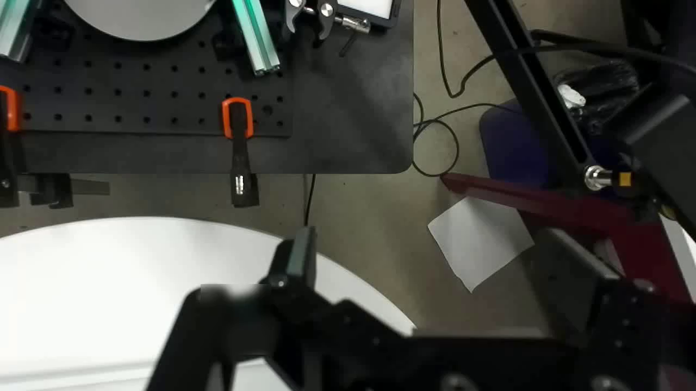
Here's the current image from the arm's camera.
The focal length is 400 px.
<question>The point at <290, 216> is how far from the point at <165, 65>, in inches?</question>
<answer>34.0 in</answer>
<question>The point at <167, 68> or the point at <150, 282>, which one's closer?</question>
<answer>the point at <167, 68></answer>
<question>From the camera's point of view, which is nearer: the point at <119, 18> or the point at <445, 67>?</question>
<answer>the point at <119, 18></answer>
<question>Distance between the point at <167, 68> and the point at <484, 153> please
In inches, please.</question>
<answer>47.3 in</answer>
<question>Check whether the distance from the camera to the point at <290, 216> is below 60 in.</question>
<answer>yep</answer>
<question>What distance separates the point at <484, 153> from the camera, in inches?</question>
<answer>54.9 in</answer>
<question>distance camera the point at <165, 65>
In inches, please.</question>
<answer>15.2 in</answer>
